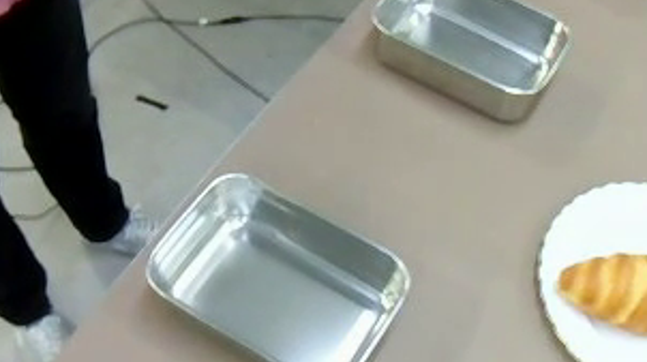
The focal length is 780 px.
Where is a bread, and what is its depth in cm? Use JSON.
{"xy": [628, 290], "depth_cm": 62.5}
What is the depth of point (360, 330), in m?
0.62
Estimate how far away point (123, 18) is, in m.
1.97
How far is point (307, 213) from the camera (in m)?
0.62
